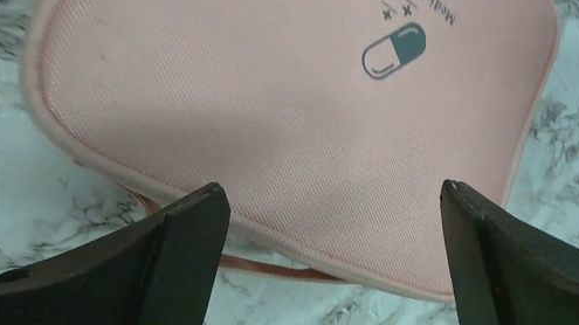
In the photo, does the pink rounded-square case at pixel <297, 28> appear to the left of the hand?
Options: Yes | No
Yes
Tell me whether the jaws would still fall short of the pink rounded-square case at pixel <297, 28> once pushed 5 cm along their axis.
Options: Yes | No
Yes
